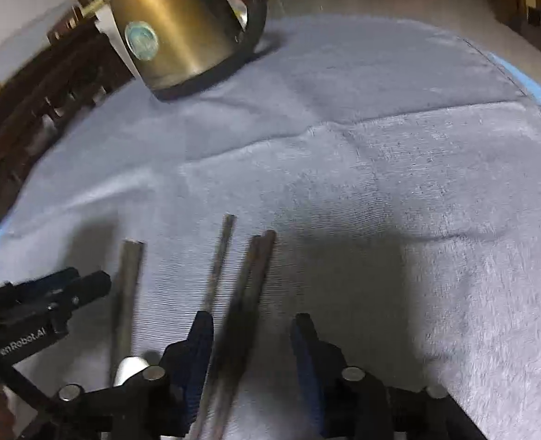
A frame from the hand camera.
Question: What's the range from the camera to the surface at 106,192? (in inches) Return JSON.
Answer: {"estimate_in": 10.8}

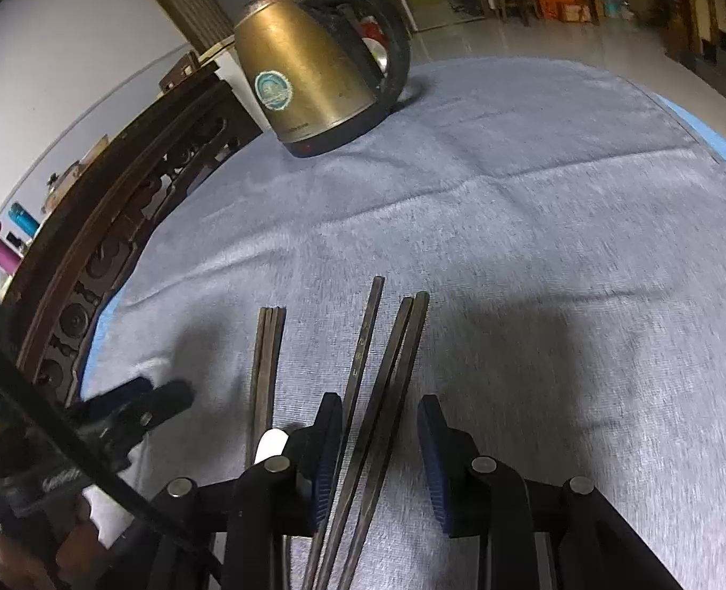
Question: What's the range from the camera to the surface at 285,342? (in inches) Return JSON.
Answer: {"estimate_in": 8.6}

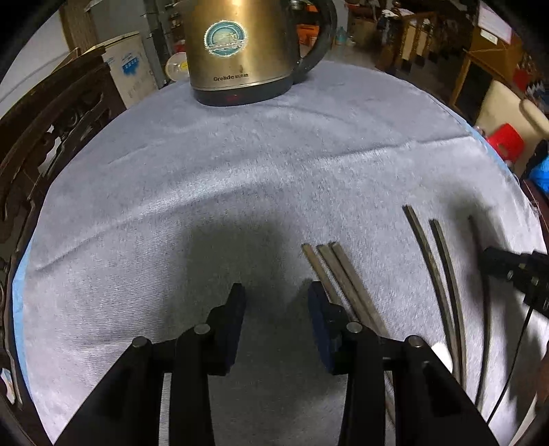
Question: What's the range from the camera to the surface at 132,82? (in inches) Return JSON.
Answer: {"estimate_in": 43.3}

